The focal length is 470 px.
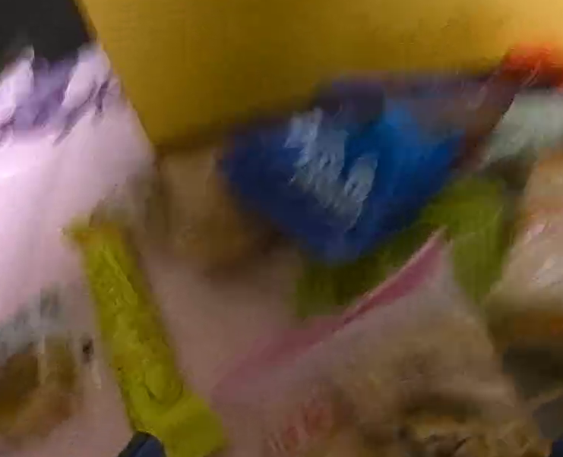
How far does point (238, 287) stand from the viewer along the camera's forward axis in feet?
0.643

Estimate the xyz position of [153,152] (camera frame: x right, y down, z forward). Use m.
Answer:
(-0.071, -0.043, 0.251)

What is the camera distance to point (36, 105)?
38.0cm

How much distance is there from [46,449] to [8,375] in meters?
0.035

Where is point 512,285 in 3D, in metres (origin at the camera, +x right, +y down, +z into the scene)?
(0.066, 0.015, 0.122)

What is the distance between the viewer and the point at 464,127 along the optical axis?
0.534 feet

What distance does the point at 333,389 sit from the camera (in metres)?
0.112

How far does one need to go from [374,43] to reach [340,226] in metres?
0.126

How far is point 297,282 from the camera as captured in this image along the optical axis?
0.191 metres

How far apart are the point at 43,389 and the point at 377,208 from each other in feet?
0.483

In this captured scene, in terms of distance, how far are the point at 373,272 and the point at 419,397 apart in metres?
0.058

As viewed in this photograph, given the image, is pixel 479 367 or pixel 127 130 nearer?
pixel 479 367

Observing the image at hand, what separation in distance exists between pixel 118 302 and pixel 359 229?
0.344 ft

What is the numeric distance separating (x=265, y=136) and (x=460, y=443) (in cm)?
13.2

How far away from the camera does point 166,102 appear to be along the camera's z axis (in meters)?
0.226

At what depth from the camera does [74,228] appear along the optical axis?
8.68 inches

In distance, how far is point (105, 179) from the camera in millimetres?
271

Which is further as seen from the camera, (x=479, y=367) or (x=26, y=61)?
(x=26, y=61)

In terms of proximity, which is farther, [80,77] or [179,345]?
[80,77]

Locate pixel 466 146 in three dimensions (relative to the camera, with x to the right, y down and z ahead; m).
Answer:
(0.068, -0.033, 0.165)

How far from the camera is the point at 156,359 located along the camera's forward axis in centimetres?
16.7

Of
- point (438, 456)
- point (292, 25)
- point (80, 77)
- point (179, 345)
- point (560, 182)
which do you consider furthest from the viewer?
point (80, 77)

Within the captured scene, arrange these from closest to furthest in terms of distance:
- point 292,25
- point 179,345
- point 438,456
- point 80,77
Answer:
point 438,456 → point 179,345 → point 292,25 → point 80,77
